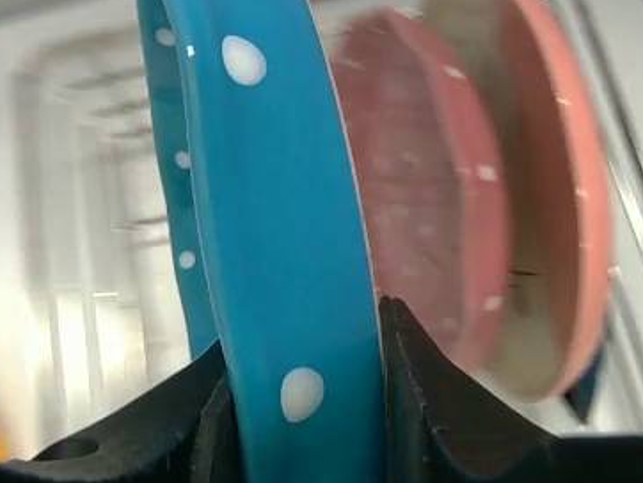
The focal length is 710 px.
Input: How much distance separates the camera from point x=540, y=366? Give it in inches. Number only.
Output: 11.2
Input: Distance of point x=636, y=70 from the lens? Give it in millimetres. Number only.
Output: 470
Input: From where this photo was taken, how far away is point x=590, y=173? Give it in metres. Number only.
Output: 0.234
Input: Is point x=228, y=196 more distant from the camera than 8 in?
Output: no
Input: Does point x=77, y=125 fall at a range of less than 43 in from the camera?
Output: yes
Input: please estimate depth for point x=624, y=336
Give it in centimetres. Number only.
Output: 42.0
